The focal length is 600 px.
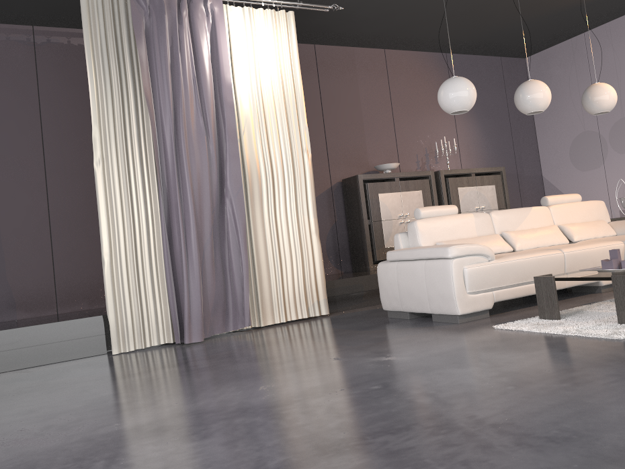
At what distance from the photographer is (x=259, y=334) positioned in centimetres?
475

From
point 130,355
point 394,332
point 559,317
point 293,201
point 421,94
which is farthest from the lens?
point 421,94

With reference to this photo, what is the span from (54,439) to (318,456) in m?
1.18

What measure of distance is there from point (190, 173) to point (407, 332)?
6.98ft

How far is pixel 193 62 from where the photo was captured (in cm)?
486

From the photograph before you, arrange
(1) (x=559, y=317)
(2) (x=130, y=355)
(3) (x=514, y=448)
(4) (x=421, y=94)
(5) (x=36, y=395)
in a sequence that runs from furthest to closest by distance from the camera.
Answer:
(4) (x=421, y=94), (2) (x=130, y=355), (1) (x=559, y=317), (5) (x=36, y=395), (3) (x=514, y=448)

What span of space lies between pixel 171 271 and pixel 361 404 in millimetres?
2655

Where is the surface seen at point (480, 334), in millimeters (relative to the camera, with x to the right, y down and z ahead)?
(995, 594, 3550)

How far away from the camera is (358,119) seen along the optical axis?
7116 millimetres

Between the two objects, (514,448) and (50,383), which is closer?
(514,448)

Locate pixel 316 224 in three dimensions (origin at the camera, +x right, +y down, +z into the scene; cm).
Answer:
(4, -10, 545)

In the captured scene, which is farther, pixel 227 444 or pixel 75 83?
pixel 75 83

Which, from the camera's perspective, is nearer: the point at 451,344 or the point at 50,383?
the point at 451,344

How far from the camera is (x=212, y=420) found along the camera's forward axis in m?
2.39

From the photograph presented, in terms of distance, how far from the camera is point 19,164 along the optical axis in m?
5.41

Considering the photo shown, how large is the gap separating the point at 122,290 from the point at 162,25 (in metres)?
2.13

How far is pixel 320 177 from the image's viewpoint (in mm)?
6819

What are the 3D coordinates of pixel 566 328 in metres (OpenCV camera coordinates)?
(1.43, 0.53, 3.37)

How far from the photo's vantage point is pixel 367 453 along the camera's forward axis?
181 cm

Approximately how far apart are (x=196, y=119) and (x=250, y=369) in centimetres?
234

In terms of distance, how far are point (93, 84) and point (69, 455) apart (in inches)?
128

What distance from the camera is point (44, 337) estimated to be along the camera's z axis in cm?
450

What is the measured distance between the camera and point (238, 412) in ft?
8.10
